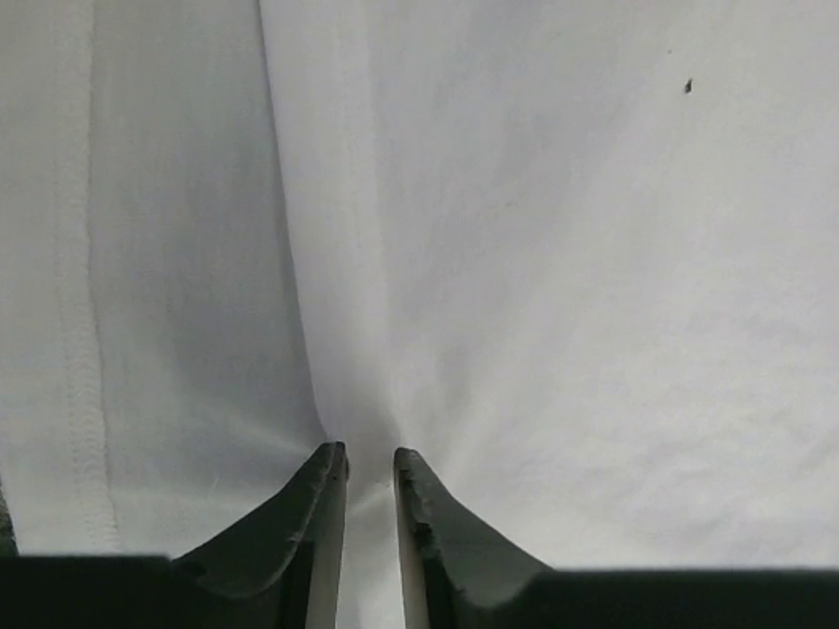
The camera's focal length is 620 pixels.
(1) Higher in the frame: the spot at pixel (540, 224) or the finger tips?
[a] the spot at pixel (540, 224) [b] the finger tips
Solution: [a] the spot at pixel (540, 224)
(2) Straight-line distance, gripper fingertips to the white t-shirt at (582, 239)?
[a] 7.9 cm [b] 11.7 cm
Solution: [a] 7.9 cm
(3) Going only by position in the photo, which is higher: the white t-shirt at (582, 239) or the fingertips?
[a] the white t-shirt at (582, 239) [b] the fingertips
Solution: [a] the white t-shirt at (582, 239)
